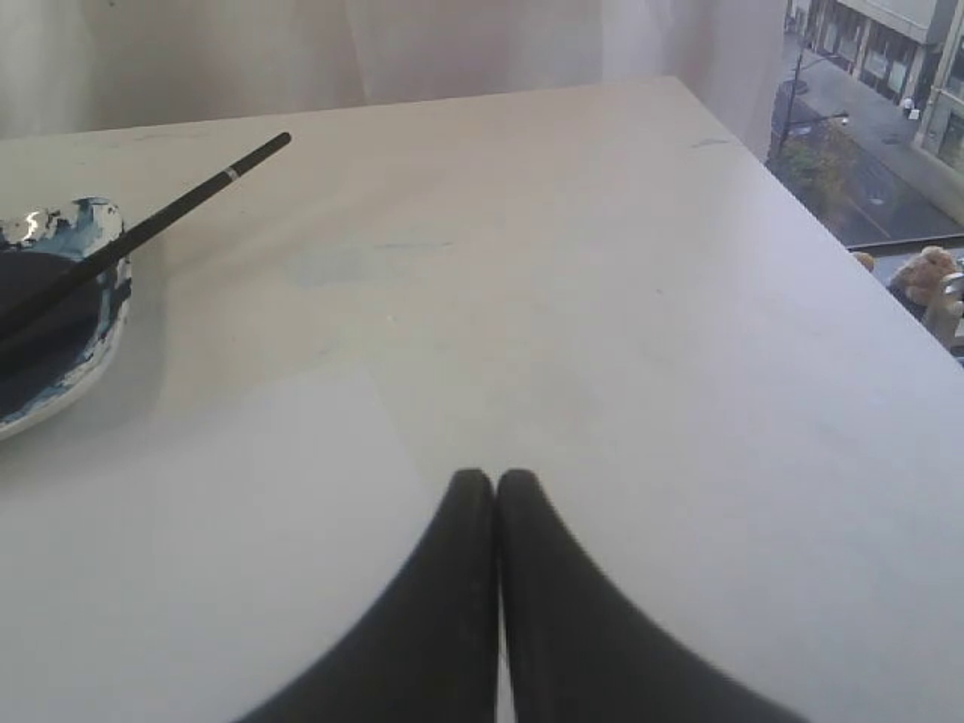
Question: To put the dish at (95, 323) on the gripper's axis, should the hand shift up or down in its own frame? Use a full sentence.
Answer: For pointing at the dish at (95, 323), the required vertical shift in the gripper's frame is down.

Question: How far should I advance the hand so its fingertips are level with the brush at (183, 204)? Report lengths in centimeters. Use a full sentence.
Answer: Projected onto the approach axis, the distance from the fingertips to the brush at (183, 204) comes to 35.6 cm.

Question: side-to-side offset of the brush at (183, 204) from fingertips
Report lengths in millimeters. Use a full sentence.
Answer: Seen from the wrist camera, the brush at (183, 204) is offset from the fingertips by 180 mm to the left.

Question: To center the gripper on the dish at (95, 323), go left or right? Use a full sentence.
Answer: To reach the dish at (95, 323), the hand has to go left.

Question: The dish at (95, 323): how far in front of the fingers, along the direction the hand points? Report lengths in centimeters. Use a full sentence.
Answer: Measured along the approach axis, the fingertips are short of the dish at (95, 323) by 26.3 cm.

